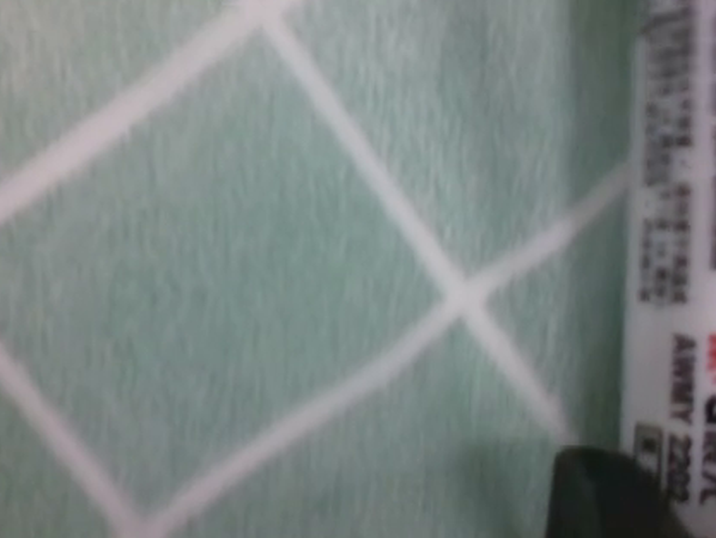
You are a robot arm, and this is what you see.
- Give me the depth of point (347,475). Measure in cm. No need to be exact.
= 12
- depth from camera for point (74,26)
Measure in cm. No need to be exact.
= 11
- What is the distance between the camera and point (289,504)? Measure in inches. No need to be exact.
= 5
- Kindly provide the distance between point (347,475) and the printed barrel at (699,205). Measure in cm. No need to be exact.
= 5
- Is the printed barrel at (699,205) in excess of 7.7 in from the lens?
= No
